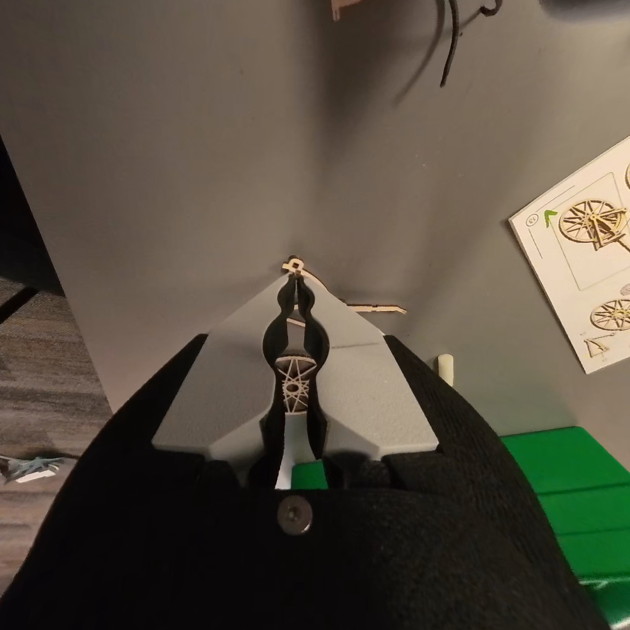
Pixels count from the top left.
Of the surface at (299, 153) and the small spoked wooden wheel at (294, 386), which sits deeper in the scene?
small spoked wooden wheel at (294, 386)
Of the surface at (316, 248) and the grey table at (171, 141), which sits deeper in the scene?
surface at (316, 248)
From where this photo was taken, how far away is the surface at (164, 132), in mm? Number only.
123
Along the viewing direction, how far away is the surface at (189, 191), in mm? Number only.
139
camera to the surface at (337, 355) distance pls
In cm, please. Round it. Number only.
9
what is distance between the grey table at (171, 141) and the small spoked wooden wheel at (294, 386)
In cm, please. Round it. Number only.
17
